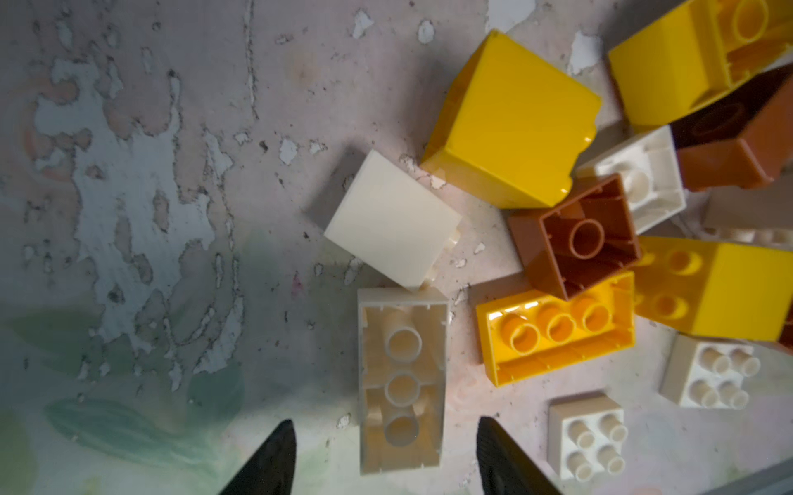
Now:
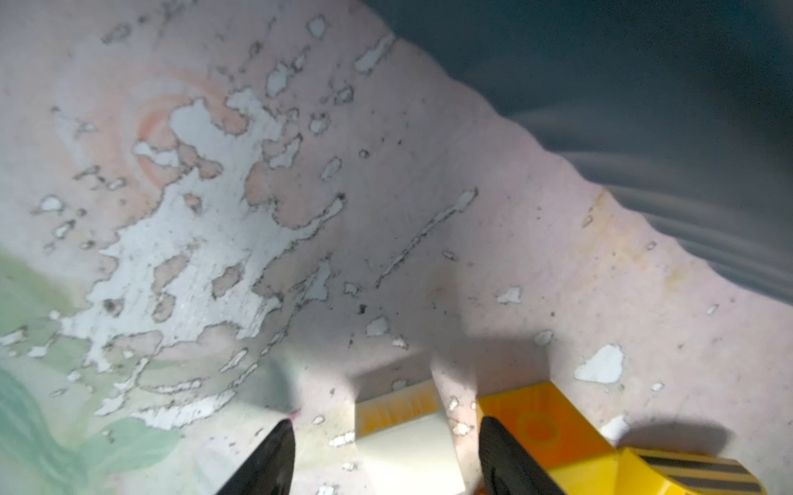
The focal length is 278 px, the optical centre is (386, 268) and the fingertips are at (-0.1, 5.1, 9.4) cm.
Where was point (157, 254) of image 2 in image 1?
[107, 231]
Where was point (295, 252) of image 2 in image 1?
[182, 146]
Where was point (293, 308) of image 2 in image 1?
[219, 191]
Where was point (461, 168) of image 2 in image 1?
out of view
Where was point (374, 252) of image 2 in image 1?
[230, 92]
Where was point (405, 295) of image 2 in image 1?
[283, 105]
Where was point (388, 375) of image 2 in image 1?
[333, 183]
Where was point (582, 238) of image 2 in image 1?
out of view
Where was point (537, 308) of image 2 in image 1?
[393, 12]
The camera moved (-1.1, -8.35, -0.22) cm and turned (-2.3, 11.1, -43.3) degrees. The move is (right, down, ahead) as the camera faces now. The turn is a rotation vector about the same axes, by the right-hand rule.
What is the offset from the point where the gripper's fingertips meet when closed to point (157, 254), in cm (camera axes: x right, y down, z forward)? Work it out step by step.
Match in image 1: (107, 231)
Lens distortion: small
Corrected for the turn = (107, 231) rotated by (2.3, -11.1, 43.3) degrees = (113, -40)
Shift in y = -40 - 254 = -294 px
Pixels from centre = -40 - 268 = -308 px
Depth = (focal length · move down - pixels from centre · move ahead) / shift = (278 · (-8.35) - (-308) · (-0.22)) / (-294) = (-2321.3 - 67.76) / (-294) = -2389.06 / (-294) = 8.1 cm
Right of the camera = (x - centre x) · depth / focal length = (157 - 386) · 8.1 / 278 = -6.7 cm
Down from the camera = (y - centre y) · depth / focal length = (254 - 268) · 8.1 / 278 = -0.4 cm
Offset = (right, down, depth) - fingertips = (-6.7, -0.4, 8.1) - (-0.1, 5.1, 9.4) = (-6.6, -5.5, -1.3) cm
Between the fingers? no
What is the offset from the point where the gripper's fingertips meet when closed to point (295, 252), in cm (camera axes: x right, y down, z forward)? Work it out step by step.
Match in image 1: (182, 146)
Lens distortion: small
Corrected for the turn = (182, 146) rotated by (2.3, -11.1, 43.3) degrees = (262, -31)
Shift in y = -31 - 252 = -283 px
Pixels from centre = -31 - 268 = -299 px
Depth = (focal length · move down - pixels from centre · move ahead) / shift = (278 · (-8.35) - (-299) · (-0.22)) / (-283) = (-2321.3 - 65.78) / (-283) = -2387.08 / (-283) = 8.4 cm
Right of the camera = (x - centre x) · depth / focal length = (295 - 386) · 8.4 / 278 = -2.7 cm
Down from the camera = (y - centre y) · depth / focal length = (252 - 268) · 8.4 / 278 = -0.5 cm
Offset = (right, down, depth) - fingertips = (-2.7, -0.5, 8.4) - (-0.1, 5.1, 9.4) = (-2.6, -5.6, -1.0) cm
Between the fingers? no
